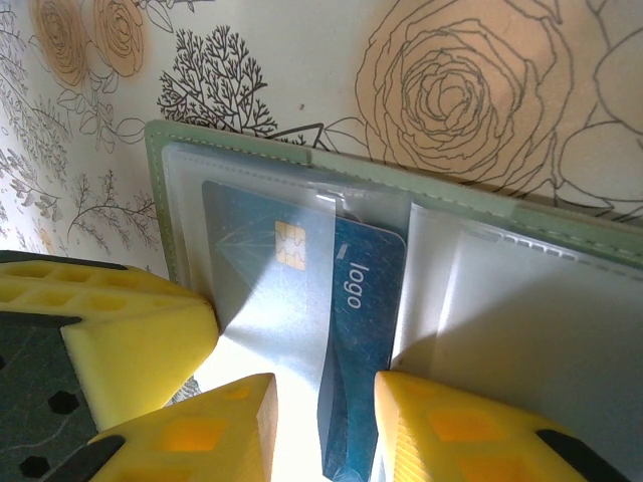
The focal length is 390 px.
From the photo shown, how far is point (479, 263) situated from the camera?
0.069 meters

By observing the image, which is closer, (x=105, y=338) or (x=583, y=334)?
(x=583, y=334)

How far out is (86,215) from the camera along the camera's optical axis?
0.182 m

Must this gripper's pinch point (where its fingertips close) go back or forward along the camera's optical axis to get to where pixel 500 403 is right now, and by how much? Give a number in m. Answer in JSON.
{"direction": "back", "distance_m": 0.017}

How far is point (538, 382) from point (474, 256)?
2.6 cm

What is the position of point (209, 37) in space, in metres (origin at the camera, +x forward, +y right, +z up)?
(0.095, -0.028, 0.050)

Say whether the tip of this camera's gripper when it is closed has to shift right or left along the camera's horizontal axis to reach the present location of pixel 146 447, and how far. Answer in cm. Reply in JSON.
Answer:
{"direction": "left", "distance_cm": 2.9}

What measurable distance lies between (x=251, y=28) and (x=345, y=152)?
0.035 meters

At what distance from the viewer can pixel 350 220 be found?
0.080 meters

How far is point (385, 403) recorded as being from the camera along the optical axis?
8.3 cm

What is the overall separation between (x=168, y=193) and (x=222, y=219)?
0.086 feet

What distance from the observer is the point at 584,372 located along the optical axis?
0.065m

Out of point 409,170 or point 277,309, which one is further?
point 277,309

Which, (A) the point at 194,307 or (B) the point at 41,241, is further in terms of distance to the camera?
(B) the point at 41,241

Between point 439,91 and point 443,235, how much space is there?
0.082 feet

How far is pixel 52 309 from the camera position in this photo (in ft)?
0.302

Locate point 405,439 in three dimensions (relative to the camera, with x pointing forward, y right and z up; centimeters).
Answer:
(6.7, 1.4, -3.4)

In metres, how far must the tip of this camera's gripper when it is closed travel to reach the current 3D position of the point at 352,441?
0.023

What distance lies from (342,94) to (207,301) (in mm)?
75

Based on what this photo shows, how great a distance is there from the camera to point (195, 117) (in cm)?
11.0

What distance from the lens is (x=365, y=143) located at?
80 mm

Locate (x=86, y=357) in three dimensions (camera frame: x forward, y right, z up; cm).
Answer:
(8.8, -5.4, -2.7)

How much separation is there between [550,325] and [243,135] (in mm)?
80

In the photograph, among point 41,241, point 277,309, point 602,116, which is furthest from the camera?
point 41,241

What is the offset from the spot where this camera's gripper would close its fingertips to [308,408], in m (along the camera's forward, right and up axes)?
(0.019, -0.006, -0.012)

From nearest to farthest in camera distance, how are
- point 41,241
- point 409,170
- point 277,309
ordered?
1. point 409,170
2. point 277,309
3. point 41,241

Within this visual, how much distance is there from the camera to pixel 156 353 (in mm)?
102
